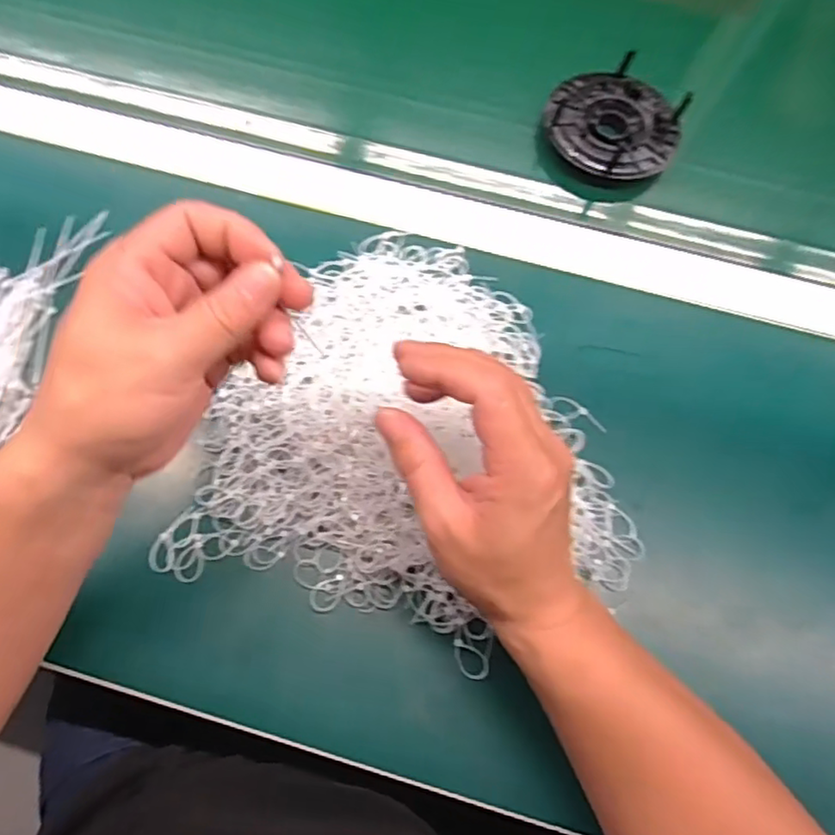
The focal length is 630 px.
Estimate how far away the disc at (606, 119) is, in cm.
48.6
